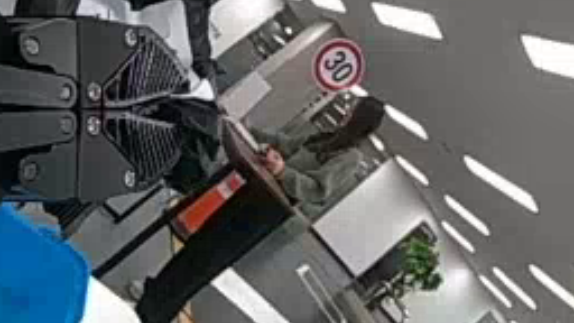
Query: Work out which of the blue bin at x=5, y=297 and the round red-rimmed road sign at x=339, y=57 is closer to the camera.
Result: The blue bin sits closer.
